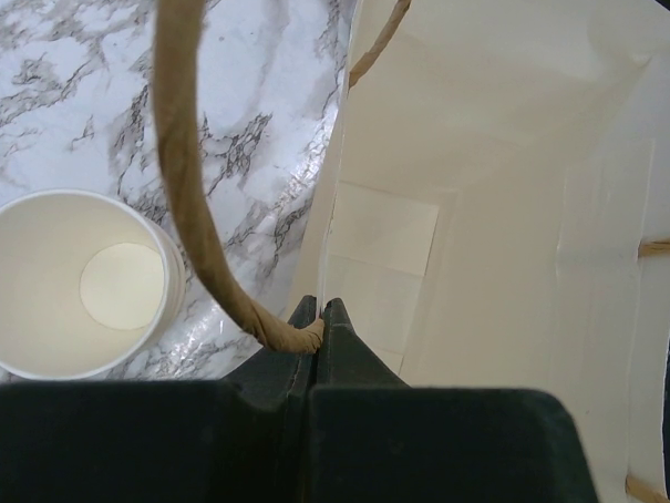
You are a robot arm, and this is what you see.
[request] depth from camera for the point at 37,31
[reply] 0.361 m, roughly.
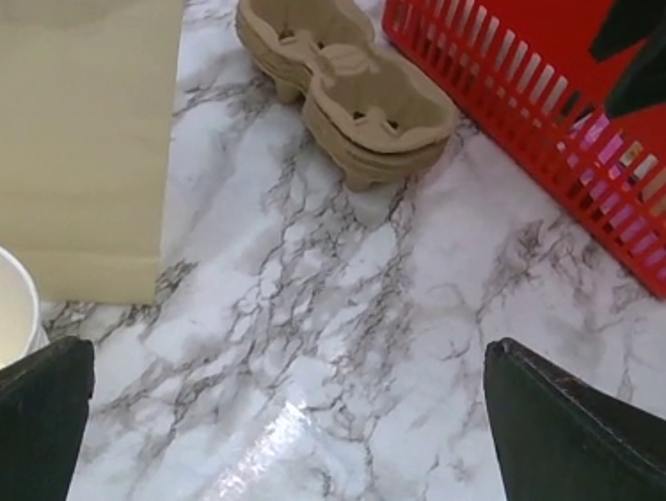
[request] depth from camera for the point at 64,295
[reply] 0.459 m, roughly.
